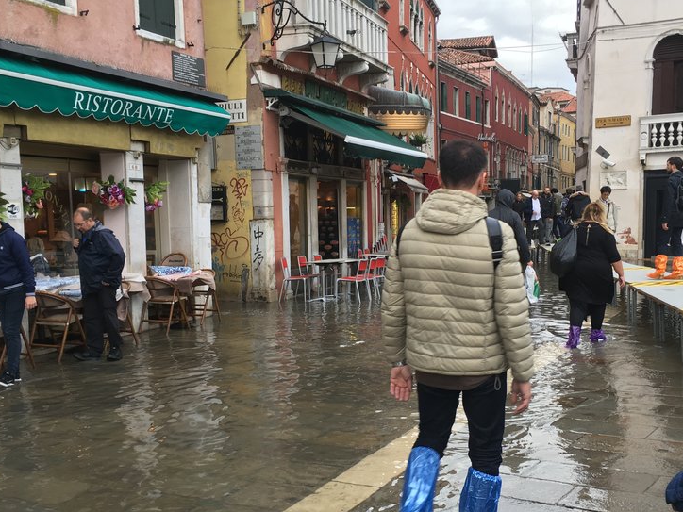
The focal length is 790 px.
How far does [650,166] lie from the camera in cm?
2179

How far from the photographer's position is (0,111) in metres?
9.23

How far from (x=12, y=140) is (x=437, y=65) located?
25.5 meters

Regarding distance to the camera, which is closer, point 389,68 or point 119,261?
point 119,261

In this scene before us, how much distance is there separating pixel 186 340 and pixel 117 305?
3.80ft

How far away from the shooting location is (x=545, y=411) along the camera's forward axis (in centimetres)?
621

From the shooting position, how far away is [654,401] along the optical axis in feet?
21.2

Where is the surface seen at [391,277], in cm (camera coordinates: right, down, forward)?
(22, 10, 350)

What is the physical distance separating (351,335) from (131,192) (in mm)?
3673

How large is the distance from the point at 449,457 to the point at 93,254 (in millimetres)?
5466

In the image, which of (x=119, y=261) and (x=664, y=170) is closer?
(x=119, y=261)

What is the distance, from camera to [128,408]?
22.2 ft

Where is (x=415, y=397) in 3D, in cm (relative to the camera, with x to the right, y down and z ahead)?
(66, 126, 697)

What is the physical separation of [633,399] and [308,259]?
11143 mm

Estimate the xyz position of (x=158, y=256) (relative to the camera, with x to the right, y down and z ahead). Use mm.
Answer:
(-2934, 22, 12945)

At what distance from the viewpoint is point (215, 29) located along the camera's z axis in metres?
15.3

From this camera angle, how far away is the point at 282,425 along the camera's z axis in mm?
6050

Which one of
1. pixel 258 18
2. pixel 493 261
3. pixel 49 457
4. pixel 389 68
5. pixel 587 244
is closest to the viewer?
pixel 493 261

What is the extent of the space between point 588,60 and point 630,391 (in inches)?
850

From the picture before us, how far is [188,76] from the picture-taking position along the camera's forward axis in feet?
41.0

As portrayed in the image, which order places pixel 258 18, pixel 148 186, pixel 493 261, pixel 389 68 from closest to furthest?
pixel 493 261 < pixel 148 186 < pixel 258 18 < pixel 389 68

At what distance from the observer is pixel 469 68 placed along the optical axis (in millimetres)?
44719

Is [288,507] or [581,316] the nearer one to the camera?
[288,507]
